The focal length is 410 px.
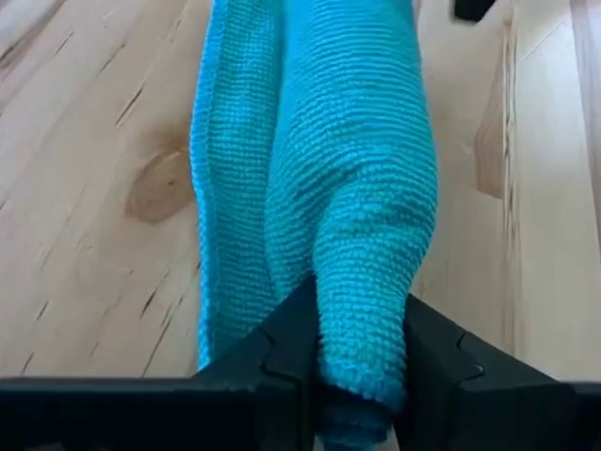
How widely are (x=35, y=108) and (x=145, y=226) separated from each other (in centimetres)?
4.1

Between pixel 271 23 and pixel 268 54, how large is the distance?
0.041ft

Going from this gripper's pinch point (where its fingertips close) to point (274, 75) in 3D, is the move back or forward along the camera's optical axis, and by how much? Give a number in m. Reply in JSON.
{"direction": "forward", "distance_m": 0.026}

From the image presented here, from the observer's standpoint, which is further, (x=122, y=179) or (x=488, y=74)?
(x=488, y=74)

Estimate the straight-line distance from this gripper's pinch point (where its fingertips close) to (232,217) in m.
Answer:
0.04

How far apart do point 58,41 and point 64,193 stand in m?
0.04

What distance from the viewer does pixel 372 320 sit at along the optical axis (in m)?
0.09

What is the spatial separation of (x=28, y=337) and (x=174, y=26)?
9.3 centimetres

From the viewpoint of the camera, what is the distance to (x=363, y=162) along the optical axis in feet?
0.35

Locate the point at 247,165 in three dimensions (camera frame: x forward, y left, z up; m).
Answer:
(0.119, 0.015, 0.017)

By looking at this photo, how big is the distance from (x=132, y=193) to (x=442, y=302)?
3.40 inches

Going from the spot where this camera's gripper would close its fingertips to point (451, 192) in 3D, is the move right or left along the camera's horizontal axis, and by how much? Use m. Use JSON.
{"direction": "right", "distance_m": 0.033}

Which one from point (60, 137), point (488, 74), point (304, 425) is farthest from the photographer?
point (488, 74)

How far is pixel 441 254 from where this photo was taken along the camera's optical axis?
116 millimetres

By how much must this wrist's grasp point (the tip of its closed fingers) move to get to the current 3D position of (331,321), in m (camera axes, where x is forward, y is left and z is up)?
(-0.024, 0.008, 0.000)

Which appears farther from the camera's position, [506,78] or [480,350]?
[506,78]

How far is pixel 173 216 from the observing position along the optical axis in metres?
0.10

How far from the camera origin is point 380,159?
107mm

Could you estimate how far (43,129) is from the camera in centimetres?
10.2

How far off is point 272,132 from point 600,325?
11.9cm

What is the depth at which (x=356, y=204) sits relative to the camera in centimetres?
10.4

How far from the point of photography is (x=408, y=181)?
10.4cm

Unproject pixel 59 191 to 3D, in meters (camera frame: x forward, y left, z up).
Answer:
(0.098, 0.057, 0.008)

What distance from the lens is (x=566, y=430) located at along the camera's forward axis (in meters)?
0.04

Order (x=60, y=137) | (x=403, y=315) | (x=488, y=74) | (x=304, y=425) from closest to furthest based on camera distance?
(x=304, y=425) < (x=403, y=315) < (x=60, y=137) < (x=488, y=74)

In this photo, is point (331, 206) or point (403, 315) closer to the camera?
point (403, 315)

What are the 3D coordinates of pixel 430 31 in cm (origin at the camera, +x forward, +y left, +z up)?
(15.4, -5.0, 7.4)
